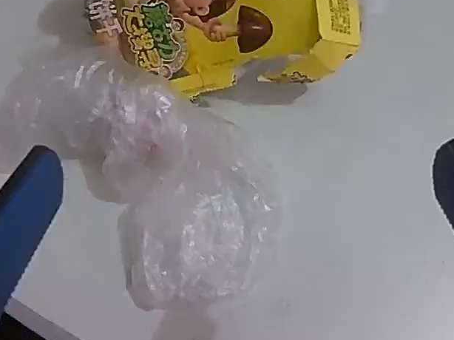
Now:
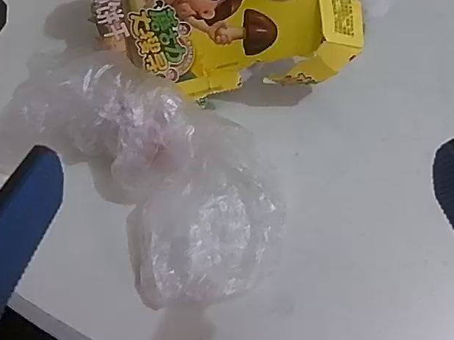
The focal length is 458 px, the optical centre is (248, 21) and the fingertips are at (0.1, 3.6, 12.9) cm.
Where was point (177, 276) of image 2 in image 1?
[170, 277]
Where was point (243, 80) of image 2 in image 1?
[238, 77]
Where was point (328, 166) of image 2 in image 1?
[321, 164]
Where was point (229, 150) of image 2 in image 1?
[223, 149]
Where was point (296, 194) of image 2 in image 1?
[292, 194]
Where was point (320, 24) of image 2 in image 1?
[316, 21]
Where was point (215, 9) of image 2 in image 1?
[210, 5]
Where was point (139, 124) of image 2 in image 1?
[131, 121]
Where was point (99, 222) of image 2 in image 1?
[92, 221]
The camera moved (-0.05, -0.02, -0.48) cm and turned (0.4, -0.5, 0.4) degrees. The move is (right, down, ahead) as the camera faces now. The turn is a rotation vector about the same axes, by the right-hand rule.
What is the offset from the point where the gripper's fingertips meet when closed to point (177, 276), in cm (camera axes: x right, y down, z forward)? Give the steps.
Same point in image 1: (170, 277)
Lens distortion: too large to triangulate
Depth by eye: about 19.2 cm
Right of the camera: about -3.4 cm
Down from the camera: about 12.1 cm
Offset = (right, down, depth) - fingertips = (-3.4, 12.1, 19.2) - (0.1, 3.6, 12.9) = (-3.5, 8.5, 6.3) cm
Is that point where the fingertips would close? no
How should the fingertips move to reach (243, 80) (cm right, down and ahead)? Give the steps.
Same point in image 1: (238, 77)
Lens distortion: small
Without the rotation = (238, 77) rotated by (-0.4, 0.5, -0.4) degrees = (242, 80)
Disparity in x = 242 - 243 = -1 px, too small to triangulate
Depth by eye: about 28.5 cm
Right of the camera = (x - centre x) * depth / focal length = (243 - 248) * 28.5 / 458 = -0.3 cm
Down from the camera = (y - centre y) * depth / focal length = (80 - 21) * 28.5 / 458 = 3.7 cm
Offset = (right, down, depth) - fingertips = (-0.3, 3.7, 28.5) - (0.1, 3.6, 12.9) = (-0.4, 0.1, 15.6) cm
Is that point where the fingertips would close? no
